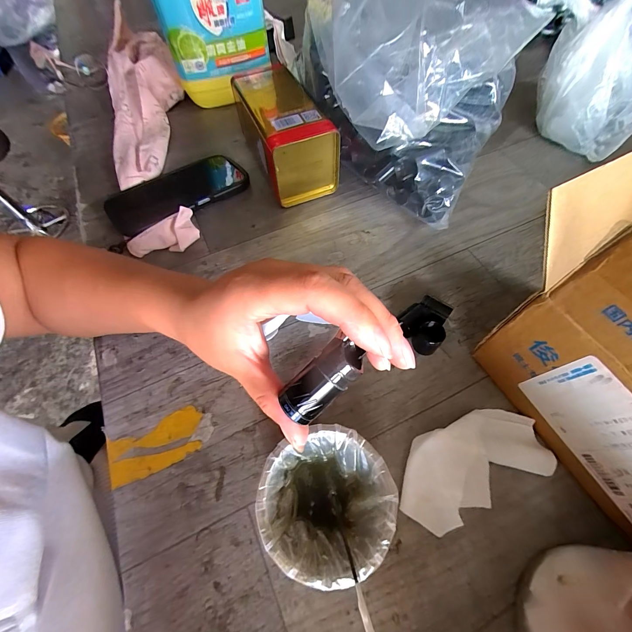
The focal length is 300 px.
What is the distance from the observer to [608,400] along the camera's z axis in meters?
0.176

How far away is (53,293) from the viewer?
0.245 metres

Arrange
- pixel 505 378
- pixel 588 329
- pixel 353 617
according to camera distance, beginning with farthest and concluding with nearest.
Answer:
pixel 505 378 → pixel 353 617 → pixel 588 329

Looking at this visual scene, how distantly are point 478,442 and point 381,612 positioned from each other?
0.130m

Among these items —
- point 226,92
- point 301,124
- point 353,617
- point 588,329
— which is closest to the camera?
point 588,329

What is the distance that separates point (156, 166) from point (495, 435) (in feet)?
1.647

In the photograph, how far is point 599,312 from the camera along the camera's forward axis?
0.160m

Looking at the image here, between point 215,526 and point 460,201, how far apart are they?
0.415 metres

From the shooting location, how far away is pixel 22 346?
43.75 inches

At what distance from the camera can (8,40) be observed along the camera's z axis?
5.644ft

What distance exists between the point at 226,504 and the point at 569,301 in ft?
0.882

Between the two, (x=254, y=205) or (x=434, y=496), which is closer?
(x=434, y=496)

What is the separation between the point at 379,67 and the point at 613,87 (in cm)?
29.4

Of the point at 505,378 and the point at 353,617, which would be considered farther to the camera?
the point at 505,378

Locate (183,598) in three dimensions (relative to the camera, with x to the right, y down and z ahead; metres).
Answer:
(-0.090, 0.191, 0.201)

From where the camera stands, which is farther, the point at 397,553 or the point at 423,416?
the point at 423,416

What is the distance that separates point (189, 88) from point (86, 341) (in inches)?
41.74

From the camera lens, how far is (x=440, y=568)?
0.673ft

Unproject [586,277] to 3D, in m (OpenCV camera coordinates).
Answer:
(0.145, -0.021, 0.159)

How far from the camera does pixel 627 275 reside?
0.142 metres

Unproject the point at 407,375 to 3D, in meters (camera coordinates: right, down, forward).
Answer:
(0.083, 0.054, 0.270)

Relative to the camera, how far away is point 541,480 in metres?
0.228

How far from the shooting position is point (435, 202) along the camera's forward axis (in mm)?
335
